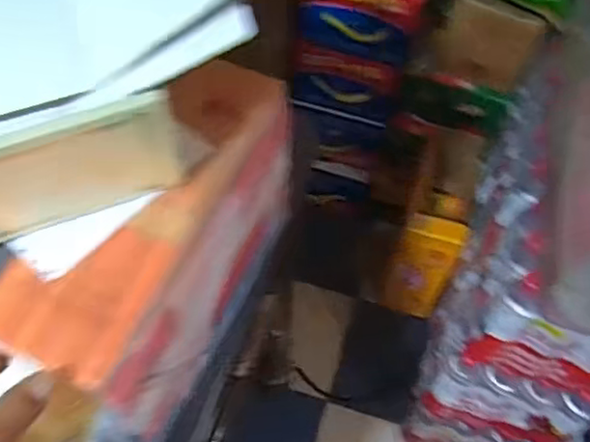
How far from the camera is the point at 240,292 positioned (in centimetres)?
64.5

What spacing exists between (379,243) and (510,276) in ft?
1.76

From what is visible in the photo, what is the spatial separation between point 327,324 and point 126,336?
1063mm

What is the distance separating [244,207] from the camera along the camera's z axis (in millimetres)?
560

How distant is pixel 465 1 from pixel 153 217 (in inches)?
29.85

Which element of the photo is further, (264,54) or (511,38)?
(264,54)

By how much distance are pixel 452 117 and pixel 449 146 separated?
6.2 centimetres

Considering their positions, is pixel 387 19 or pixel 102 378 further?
pixel 387 19

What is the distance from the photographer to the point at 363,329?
1539 millimetres

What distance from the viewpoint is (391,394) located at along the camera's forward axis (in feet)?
5.00

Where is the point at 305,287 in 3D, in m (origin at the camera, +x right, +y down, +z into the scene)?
(0.024, 0.147, 1.467)

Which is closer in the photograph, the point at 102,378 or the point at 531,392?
the point at 102,378

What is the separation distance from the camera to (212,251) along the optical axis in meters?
0.52

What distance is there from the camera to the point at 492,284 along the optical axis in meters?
0.95

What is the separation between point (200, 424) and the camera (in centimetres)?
62.7

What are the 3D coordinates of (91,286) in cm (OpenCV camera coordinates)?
(-13.9, 4.4, 45.7)

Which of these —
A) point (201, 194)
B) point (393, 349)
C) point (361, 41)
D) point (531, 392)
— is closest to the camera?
point (201, 194)

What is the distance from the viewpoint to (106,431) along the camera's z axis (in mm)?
524

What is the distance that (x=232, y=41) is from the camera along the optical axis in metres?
0.39

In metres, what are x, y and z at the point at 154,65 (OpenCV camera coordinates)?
(-0.085, -0.095, 0.403)

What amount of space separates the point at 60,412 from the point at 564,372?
726 millimetres

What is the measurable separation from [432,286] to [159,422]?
2.844 ft

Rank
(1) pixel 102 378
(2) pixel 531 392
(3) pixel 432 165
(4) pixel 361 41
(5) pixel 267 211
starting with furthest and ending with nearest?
(3) pixel 432 165
(4) pixel 361 41
(2) pixel 531 392
(5) pixel 267 211
(1) pixel 102 378
